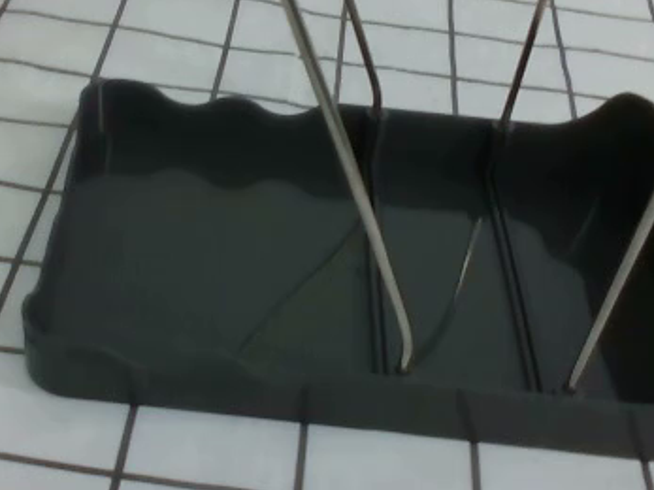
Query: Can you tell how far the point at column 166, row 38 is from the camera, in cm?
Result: 49.1
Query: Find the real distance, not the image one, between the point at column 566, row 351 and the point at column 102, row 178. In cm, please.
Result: 17.2
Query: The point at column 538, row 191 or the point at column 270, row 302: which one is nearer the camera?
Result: point at column 270, row 302
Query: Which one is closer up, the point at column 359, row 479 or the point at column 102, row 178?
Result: point at column 359, row 479
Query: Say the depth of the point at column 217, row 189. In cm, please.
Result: 41.2
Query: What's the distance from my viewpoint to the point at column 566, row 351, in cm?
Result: 37.1
